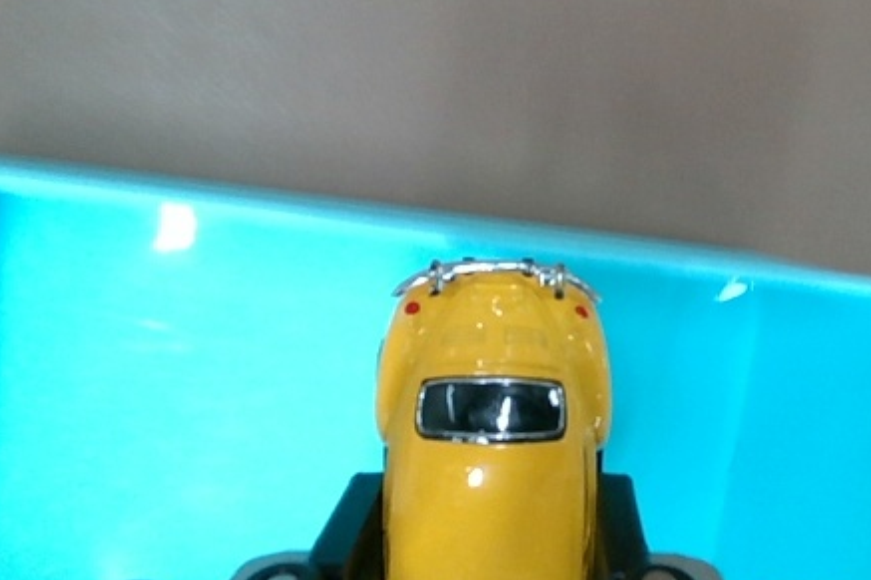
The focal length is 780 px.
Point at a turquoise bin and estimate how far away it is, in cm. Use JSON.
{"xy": [136, 357], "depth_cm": 27.2}
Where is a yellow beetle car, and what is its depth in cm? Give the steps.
Location: (495, 381)
Edge pixels: (385, 477), (596, 478)
Apparent size = √((596 - 385)² + (478 - 477)²) = 211 px
True size ≈ 3.7 cm
Depth = focal length · true size / apparent size = 780 · 3.7 / 211 = 13.7 cm
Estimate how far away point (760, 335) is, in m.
0.309
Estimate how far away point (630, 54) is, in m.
0.289
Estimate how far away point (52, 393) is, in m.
0.269
